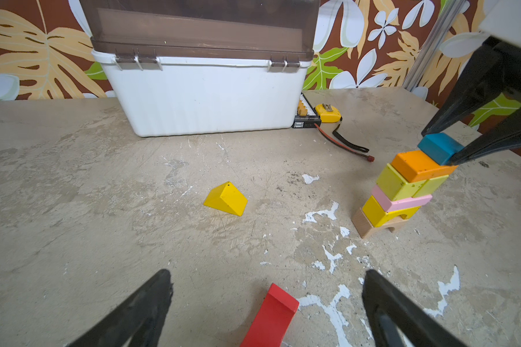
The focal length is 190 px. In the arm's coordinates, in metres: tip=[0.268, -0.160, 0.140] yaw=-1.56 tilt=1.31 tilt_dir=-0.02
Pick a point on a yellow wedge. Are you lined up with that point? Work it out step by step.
Yellow wedge: at (225, 199)
Where the gripper would land, going straight down: (250, 337)
Offset right in the image ≈ -0.040 m
Offset up in the image ≈ 0.134 m
Image right, in the arm's axes = (cos(yaw), sin(yaw)) = (cos(-1.56), sin(-1.56)) = (0.011, -1.000)
Image up, in the arm's axes = (-sin(yaw), cos(yaw)) = (1.000, 0.011)
Move = offset right × image right + offset up × image up = -0.040 × (0.011, -1.000) + 0.134 × (1.000, 0.011) = (0.134, 0.041) m
Target = tip + move = (0.268, -0.160) + (0.134, 0.041) = (0.402, -0.119) m
Distance to move = √(0.134² + 0.041²) = 0.140 m
Lined up (within 0.02 m)? 0.140 ≥ 0.02, so no
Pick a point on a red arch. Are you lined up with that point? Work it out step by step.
Red arch: at (273, 312)
Where the gripper would land, going straight down: (250, 337)
Offset right in the image ≈ 0.020 m
Offset up in the image ≈ 0.017 m
Image right, in the arm's axes = (cos(yaw), sin(yaw)) = (cos(-1.56), sin(-1.56)) = (0.011, -1.000)
Image up, in the arm's axes = (-sin(yaw), cos(yaw)) = (1.000, 0.011)
Move = offset right × image right + offset up × image up = 0.020 × (0.011, -1.000) + 0.017 × (1.000, 0.011) = (0.017, -0.020) m
Target = tip + move = (0.268, -0.160) + (0.017, -0.020) = (0.285, -0.180) m
Distance to move = √(0.017² + (-0.020)²) = 0.026 m
Lined up (within 0.02 m)? 0.026 ≥ 0.02, so no
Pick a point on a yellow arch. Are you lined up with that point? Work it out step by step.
Yellow arch: at (381, 213)
Where the gripper would land, going straight down: (250, 337)
Offset right in the image ≈ 0.148 m
Offset up in the image ≈ 0.103 m
Image right, in the arm's axes = (cos(yaw), sin(yaw)) = (cos(-1.56), sin(-1.56)) = (0.011, -1.000)
Image up, in the arm's axes = (-sin(yaw), cos(yaw)) = (1.000, 0.011)
Move = offset right × image right + offset up × image up = 0.148 × (0.011, -1.000) + 0.103 × (1.000, 0.011) = (0.105, -0.147) m
Target = tip + move = (0.268, -0.160) + (0.105, -0.147) = (0.373, -0.307) m
Distance to move = √(0.105² + (-0.147)²) = 0.181 m
Lined up (within 0.02 m)? 0.181 ≥ 0.02, so no
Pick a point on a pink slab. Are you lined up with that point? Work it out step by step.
Pink slab: at (399, 201)
Where the gripper would land, going straight down: (250, 337)
Offset right in the image ≈ 0.158 m
Offset up in the image ≈ 0.103 m
Image right, in the arm's axes = (cos(yaw), sin(yaw)) = (cos(-1.56), sin(-1.56)) = (0.011, -1.000)
Image up, in the arm's axes = (-sin(yaw), cos(yaw)) = (1.000, 0.011)
Move = offset right × image right + offset up × image up = 0.158 × (0.011, -1.000) + 0.103 × (1.000, 0.011) = (0.105, -0.157) m
Target = tip + move = (0.268, -0.160) + (0.105, -0.157) = (0.373, -0.317) m
Distance to move = √(0.105² + (-0.157)²) = 0.189 m
Lined up (within 0.02 m)? 0.189 ≥ 0.02, so no
